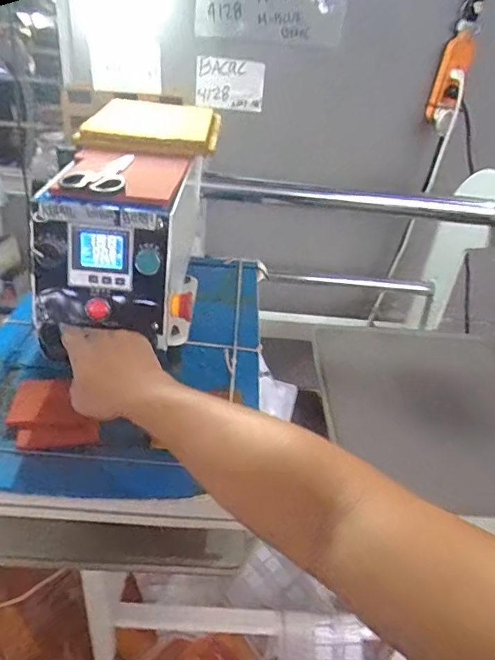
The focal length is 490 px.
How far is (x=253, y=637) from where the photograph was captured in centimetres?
131.1

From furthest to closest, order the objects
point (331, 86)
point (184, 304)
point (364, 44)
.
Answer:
point (331, 86)
point (364, 44)
point (184, 304)

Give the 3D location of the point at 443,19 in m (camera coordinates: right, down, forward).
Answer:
(0.426, -0.676, 1.057)

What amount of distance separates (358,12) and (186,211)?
2.984ft

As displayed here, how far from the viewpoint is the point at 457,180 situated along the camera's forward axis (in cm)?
111.8

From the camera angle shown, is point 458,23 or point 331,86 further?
point 331,86

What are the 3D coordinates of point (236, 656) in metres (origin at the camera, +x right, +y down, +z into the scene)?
(-0.029, 0.877, 1.306)

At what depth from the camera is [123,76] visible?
1123 mm

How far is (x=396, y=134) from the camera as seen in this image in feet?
4.431

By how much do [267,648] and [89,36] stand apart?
61.13 inches

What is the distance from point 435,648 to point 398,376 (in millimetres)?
814

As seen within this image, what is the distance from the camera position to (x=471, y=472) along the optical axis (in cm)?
86.7

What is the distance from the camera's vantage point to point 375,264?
1384 mm

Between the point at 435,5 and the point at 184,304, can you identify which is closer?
the point at 184,304

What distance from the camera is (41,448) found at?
1.863 ft

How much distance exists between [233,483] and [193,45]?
1035 millimetres

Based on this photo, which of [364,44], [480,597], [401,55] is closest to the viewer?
[480,597]

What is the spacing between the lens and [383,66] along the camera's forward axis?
129.9 cm

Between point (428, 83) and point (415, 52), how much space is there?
0.285 ft

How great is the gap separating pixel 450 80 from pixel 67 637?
173.2cm

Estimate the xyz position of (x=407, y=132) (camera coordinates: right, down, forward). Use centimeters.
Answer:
(42.5, -52.4, 129.3)

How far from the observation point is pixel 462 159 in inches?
43.01
